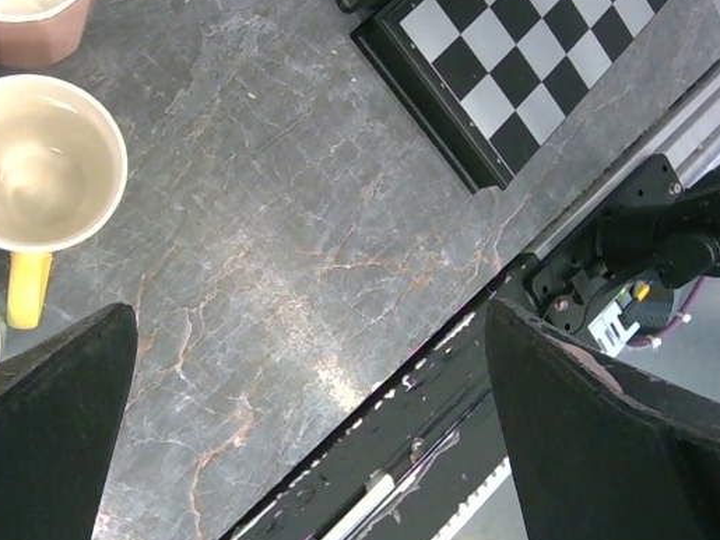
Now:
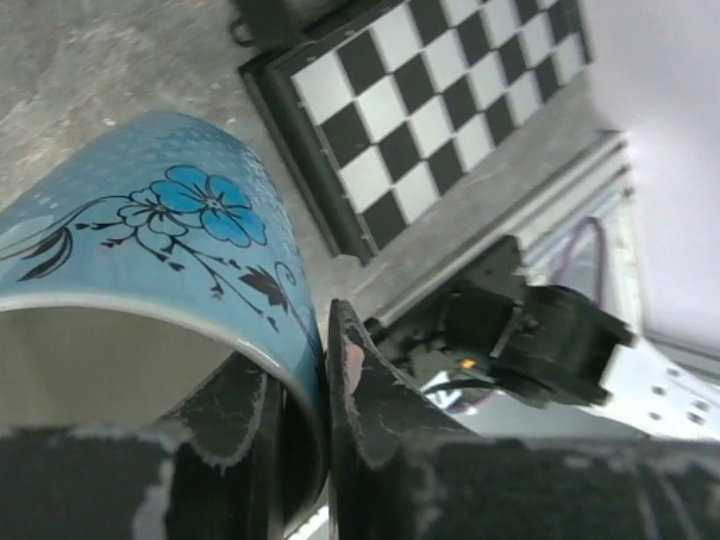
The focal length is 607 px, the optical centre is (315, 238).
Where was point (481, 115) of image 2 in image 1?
[592, 31]
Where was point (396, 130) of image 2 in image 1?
[507, 57]
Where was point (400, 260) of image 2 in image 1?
[541, 191]
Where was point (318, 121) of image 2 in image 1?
[429, 59]
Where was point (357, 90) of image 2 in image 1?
[461, 26]
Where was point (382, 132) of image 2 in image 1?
[493, 61]
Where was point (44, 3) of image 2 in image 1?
[186, 8]
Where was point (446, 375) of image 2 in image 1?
[618, 306]
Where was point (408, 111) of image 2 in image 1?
[516, 38]
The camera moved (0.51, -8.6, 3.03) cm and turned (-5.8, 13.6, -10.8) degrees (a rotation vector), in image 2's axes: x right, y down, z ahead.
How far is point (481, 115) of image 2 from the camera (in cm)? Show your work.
In image 1: (592, 31)
Lens distortion: small
Corrected for the turn = (592, 31) rotated by (5.8, -13.6, 10.8) degrees = (476, 21)
Shift in y = 21 - 115 = -94 px
Pixels from centre = 21 - 238 = -217 px
Depth = (focal length * move down - pixels from centre * move ahead) / shift = (607 * (-8.6) - (-217) * 3.03) / (-94) = (-5220.2 - (-657.51)) / (-94) = -4562.69 / (-94) = 48.5 cm
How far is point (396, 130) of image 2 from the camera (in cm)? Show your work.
In image 1: (507, 57)
Lens distortion: small
Corrected for the turn = (507, 57) rotated by (5.8, -13.6, 10.8) degrees = (396, 25)
Shift in y = 25 - 130 = -105 px
Pixels from centre = 25 - 238 = -213 px
Depth = (focal length * move down - pixels from centre * move ahead) / shift = (607 * (-8.6) - (-213) * 3.03) / (-105) = (-5220.2 - (-645.39)) / (-105) = -4574.81 / (-105) = 43.6 cm
